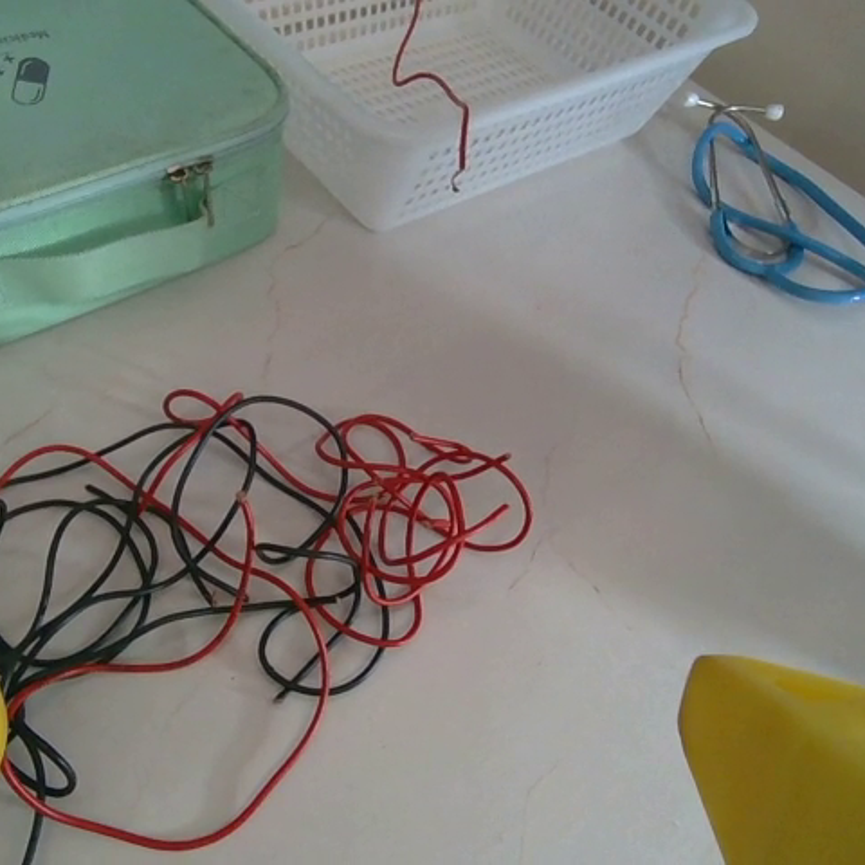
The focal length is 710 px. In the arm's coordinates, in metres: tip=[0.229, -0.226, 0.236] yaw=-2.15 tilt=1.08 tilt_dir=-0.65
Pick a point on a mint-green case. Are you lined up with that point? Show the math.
Mint-green case: pixel (17, 163)
Where the gripper would land, going straight down: (269, 859)
Offset right in the picture: about -0.143 m
Offset up in the picture: about 0.286 m
Picture right, in the arm's axes = (cos(yaw), sin(yaw)) = (cos(-2.15), sin(-2.15)) = (-0.547, -0.837)
Picture up, in the arm's axes = (-sin(yaw), cos(yaw)) = (0.837, -0.547)
Move = offset right * picture right + offset up * picture up = -0.143 * (-0.547, -0.837) + 0.286 * (0.837, -0.547) = (0.318, -0.037) m
Target = tip + move = (0.229, -0.226) + (0.318, -0.037) = (0.547, -0.263) m
Distance to move = sqrt(0.318^2 + (-0.037)^2) = 0.320 m
Lined up (within 0.02 m)? 0.320 >= 0.02, so no
